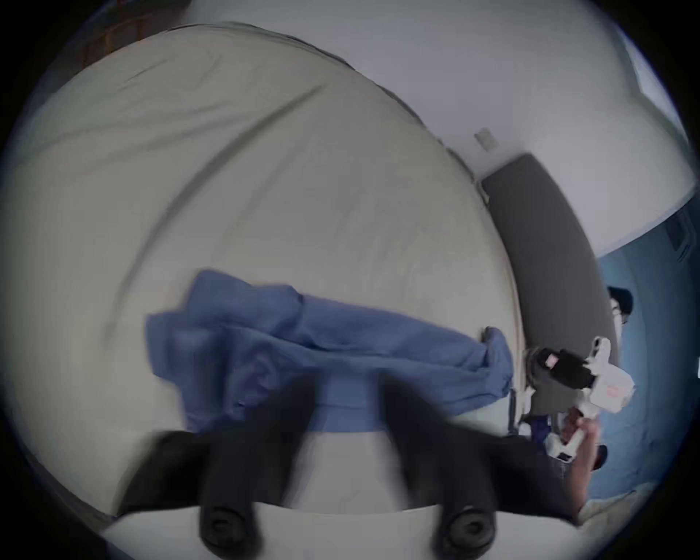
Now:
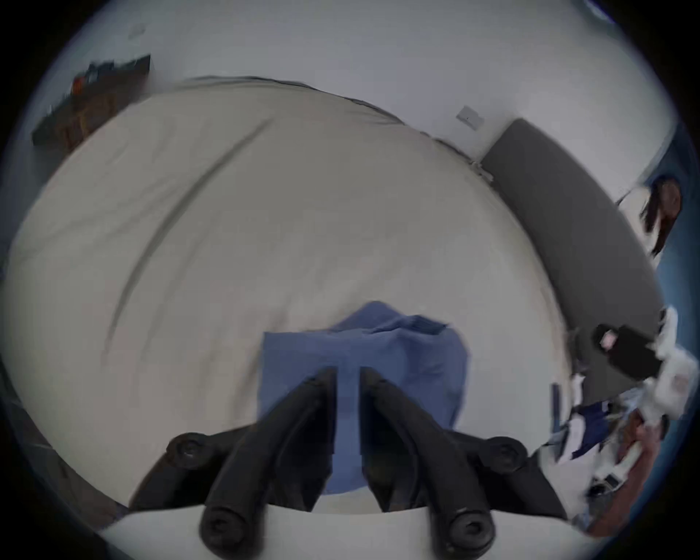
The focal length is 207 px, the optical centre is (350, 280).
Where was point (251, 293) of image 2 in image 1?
[331, 260]
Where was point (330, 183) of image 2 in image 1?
[383, 169]
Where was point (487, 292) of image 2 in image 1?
[483, 299]
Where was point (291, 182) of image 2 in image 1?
[353, 157]
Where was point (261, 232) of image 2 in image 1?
[334, 199]
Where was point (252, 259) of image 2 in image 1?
[329, 225]
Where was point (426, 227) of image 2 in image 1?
[448, 233]
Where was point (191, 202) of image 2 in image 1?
[255, 141]
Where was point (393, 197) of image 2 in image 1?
[426, 199]
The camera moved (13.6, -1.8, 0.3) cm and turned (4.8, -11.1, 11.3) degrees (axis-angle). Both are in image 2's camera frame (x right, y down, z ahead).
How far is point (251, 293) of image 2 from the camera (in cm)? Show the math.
Match in image 1: (331, 260)
Lens distortion: too large to triangulate
Depth by eye ≈ 22.3 cm
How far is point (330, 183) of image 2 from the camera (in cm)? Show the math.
Match in image 1: (383, 169)
Lens distortion: too large to triangulate
Depth by eye ≈ 37.8 cm
